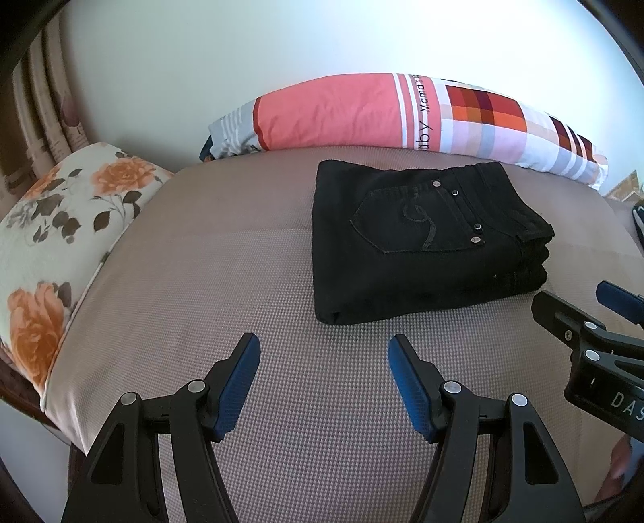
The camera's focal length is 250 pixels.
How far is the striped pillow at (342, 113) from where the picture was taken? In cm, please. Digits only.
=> 39.6
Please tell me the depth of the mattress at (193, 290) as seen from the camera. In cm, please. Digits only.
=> 26.6
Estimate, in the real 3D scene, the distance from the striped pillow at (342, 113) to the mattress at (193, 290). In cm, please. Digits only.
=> 39.7
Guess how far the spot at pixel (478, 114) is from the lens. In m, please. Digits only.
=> 0.321
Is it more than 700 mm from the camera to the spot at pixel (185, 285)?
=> Nope
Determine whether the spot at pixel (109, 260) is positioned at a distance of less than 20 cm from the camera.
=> Nope
